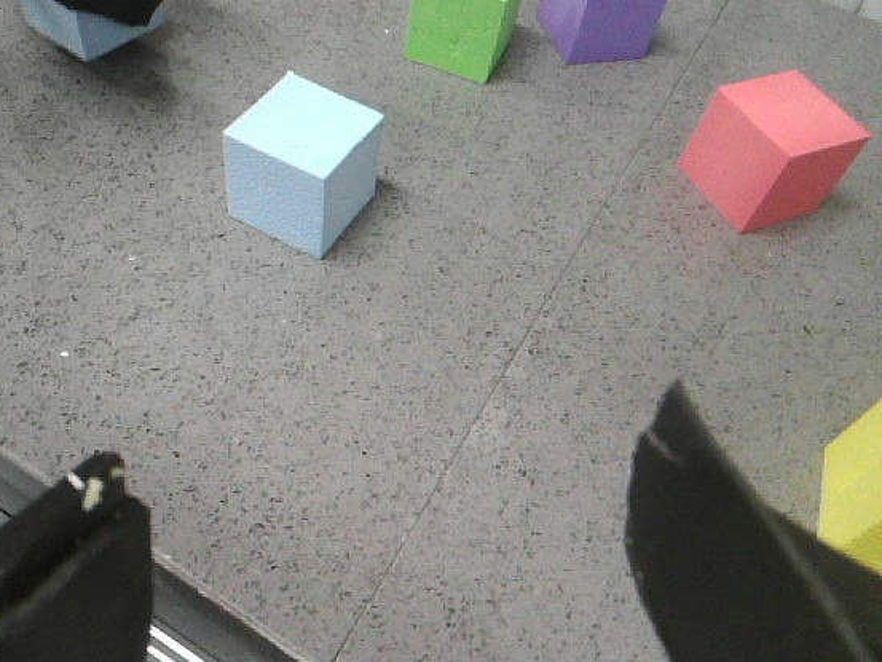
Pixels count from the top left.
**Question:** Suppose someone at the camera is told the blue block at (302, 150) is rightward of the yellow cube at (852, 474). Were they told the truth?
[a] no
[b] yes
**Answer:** a

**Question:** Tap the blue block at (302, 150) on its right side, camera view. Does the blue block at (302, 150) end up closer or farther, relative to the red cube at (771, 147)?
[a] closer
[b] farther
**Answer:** b

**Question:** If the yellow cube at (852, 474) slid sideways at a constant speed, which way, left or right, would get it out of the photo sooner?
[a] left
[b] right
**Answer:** b

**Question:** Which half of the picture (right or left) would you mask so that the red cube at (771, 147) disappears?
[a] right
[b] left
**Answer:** a

